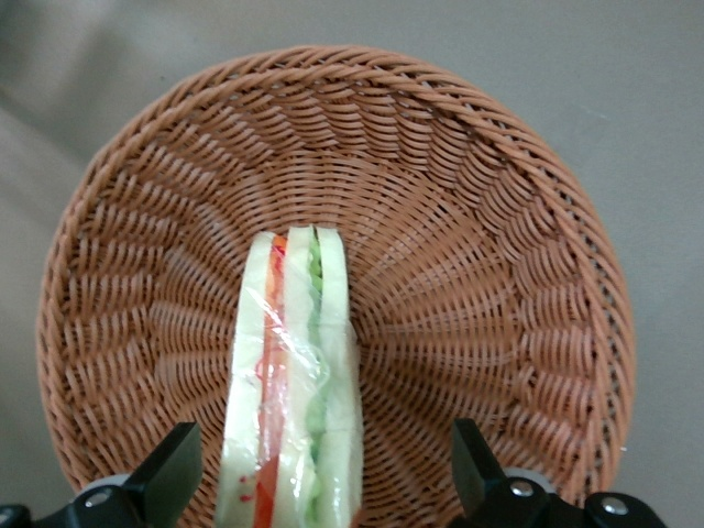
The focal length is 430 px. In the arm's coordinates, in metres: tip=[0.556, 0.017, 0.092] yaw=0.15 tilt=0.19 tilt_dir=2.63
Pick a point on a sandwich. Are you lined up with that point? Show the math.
Sandwich: pixel (292, 448)
Going straight down, the gripper lands at: (323, 406)
Error right in the picture ≈ -0.009 m
Error up in the picture ≈ -0.010 m
Picture right, in the arm's axes = (cos(yaw), sin(yaw)) = (cos(0.15), sin(0.15)) = (0.989, 0.149)
Picture up, in the arm's axes = (-sin(yaw), cos(yaw)) = (-0.149, 0.989)
Move = error right × picture right + error up × picture up = -0.009 × (0.989, 0.149) + (-0.010) × (-0.149, 0.989) = (-0.007, -0.011) m
New position = tip + move = (0.556, 0.017) + (-0.007, -0.011) = (0.549, 0.006) m
Length of the move = √((-0.007)² + (-0.011)²) = 0.013 m
Lined up (within 0.02 m)? 0.013 < 0.02, so yes
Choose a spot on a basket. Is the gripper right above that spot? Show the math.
Basket: pixel (492, 312)
Going straight down, the gripper lands at: (323, 406)
Error right in the picture ≈ 0.077 m
Error up in the picture ≈ 0.025 m
Picture right, in the arm's axes = (cos(yaw), sin(yaw)) = (cos(0.15), sin(0.15)) = (0.989, 0.149)
Picture up, in the arm's axes = (-sin(yaw), cos(yaw)) = (-0.149, 0.989)
Move = error right × picture right + error up × picture up = 0.077 × (0.989, 0.149) + 0.025 × (-0.149, 0.989) = (0.072, 0.036) m
New position = tip + move = (0.556, 0.017) + (0.072, 0.036) = (0.628, 0.053) m
Length of the move = √(0.072² + 0.036²) = 0.080 m
Lined up (within 0.02 m)? 0.080 ≥ 0.02, so no
